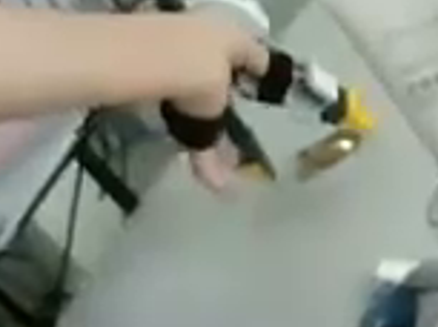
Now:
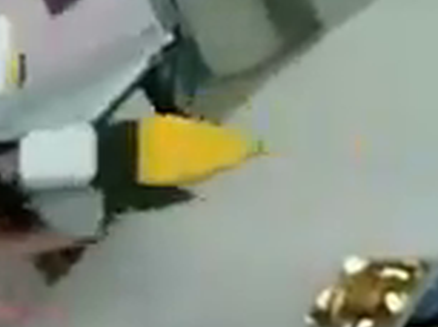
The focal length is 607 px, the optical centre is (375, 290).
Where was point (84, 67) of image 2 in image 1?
[7, 156]
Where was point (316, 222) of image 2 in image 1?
[255, 259]
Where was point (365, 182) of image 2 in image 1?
[297, 212]
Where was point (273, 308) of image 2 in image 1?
out of view
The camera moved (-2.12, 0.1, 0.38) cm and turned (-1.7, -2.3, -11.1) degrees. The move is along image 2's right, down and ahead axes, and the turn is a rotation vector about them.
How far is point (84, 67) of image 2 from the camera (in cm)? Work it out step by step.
Match in image 1: (7, 156)
Lens distortion: too large to triangulate
Estimated depth ≈ 75.5 cm
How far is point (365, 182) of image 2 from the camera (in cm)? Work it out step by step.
Match in image 1: (297, 212)
Lens distortion: small
With the camera's turn undone = (297, 212) rotated by (1.7, 2.3, 11.1) degrees = (339, 183)
Parallax in x = 339 − 365 = -26 px
Pixels from centre = 339 − 375 = -36 px
Depth = (focal length × move right − pixels from centre × move ahead) ÷ parallax = (607 × (-2.12) − (-36) × 0.38) ÷ (-26) = (-1286.84 − (-13.68)) ÷ (-26) = -1273.16 ÷ (-26) = 49.0 cm
